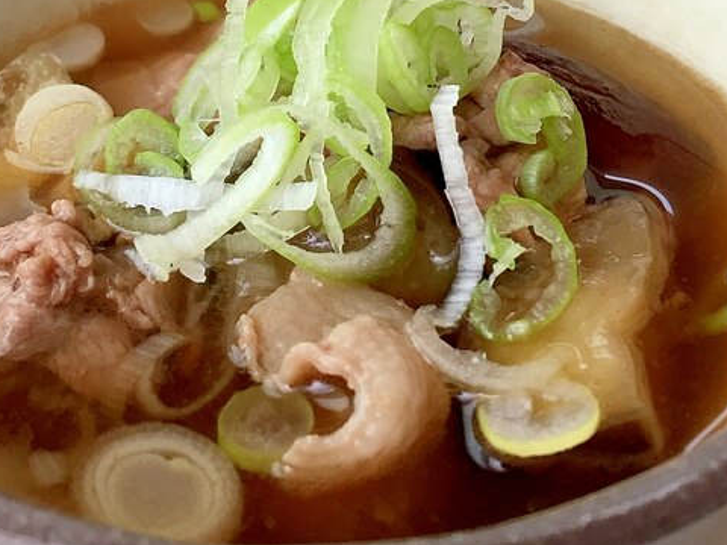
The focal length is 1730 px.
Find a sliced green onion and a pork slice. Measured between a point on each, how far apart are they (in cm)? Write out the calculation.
Sliced green onion: at (458, 205), depth ≈ 23.0 cm
Pork slice: at (374, 412), depth ≈ 21.2 cm
Difference across the image ≈ 2.7 cm
Depth difference = 23.0 - 21.2 = 1.8 cm
Straight-line distance = sqrt(difference across the image^2 + depth difference^2) = sqrt(2.7^2 + 1.8^2) = 3.2 cm
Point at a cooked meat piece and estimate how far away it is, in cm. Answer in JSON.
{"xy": [56, 300], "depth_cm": 22.4}
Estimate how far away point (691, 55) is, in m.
0.263
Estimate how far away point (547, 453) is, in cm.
21.0
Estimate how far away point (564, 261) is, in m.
0.228
